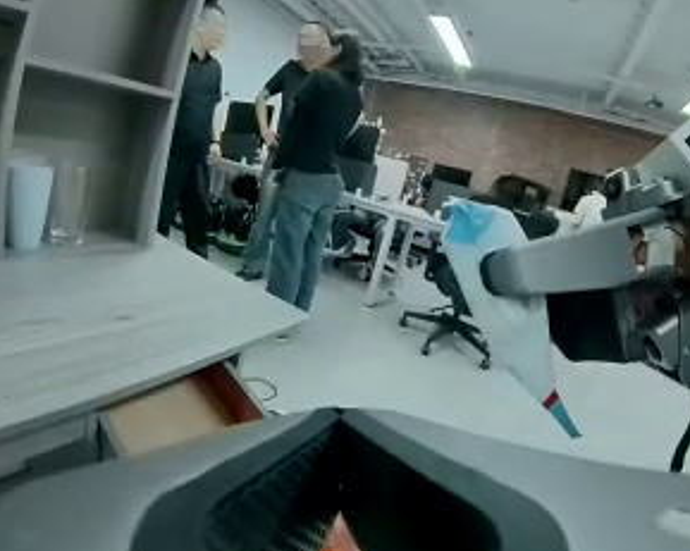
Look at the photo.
Query: Is the point at (598, 442) or the point at (478, 108) the nearer one?
A. the point at (598, 442)
B. the point at (478, 108)
Result: A. the point at (598, 442)
Query: Check whether the distance from the camera to the point at (497, 156) is below 6.3 m.
A. Yes
B. No
Result: A. Yes
Query: What is the distance between the camera and the packet @ (504, 308)?
A. 0.33 m
B. 0.19 m
C. 0.10 m
D. 0.58 m
Result: B. 0.19 m
Query: Which sits closer to the camera, the point at (335, 3) or the point at (481, 60), in this frame?
A. the point at (335, 3)
B. the point at (481, 60)
Result: A. the point at (335, 3)
